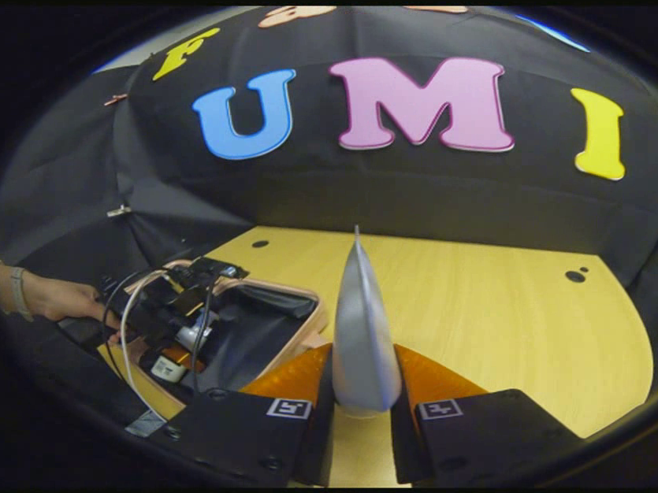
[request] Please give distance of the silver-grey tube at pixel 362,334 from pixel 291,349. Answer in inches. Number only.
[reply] 7.9
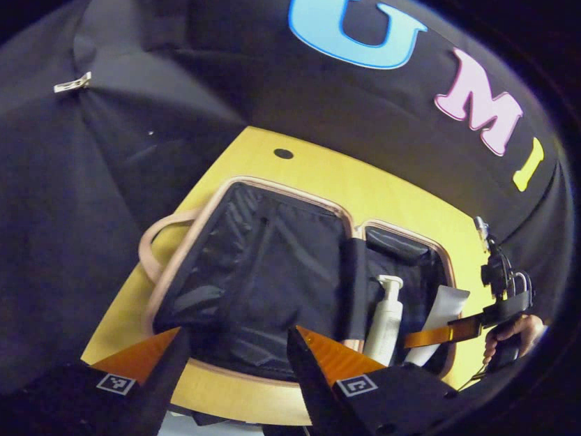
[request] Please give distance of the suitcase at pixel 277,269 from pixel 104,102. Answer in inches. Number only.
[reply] 23.2
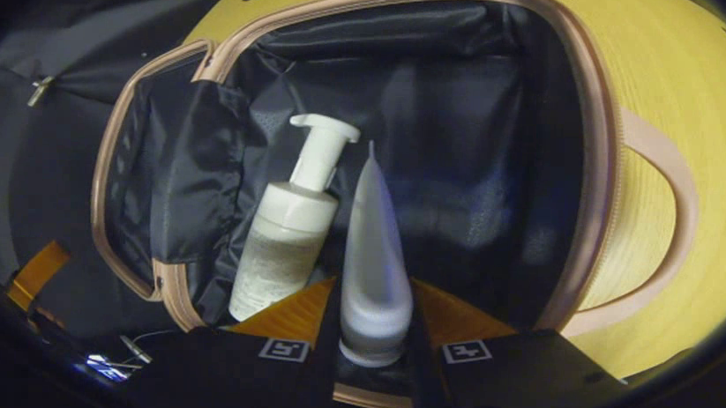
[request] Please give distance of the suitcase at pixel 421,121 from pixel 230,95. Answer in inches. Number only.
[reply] 5.6
